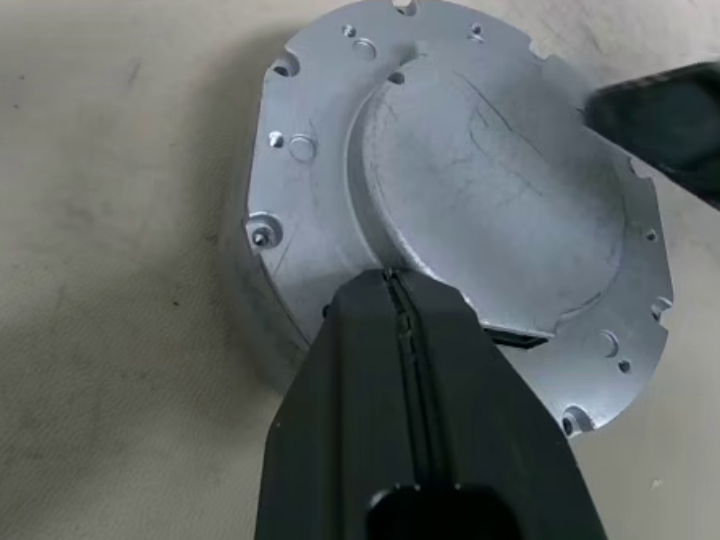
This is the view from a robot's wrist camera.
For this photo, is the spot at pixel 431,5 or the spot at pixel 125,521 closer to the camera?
The spot at pixel 125,521
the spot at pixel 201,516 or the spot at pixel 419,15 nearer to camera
The spot at pixel 201,516
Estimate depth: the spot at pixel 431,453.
6.2cm
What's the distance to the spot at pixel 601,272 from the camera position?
12.6cm
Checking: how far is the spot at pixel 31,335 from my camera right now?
11.2cm
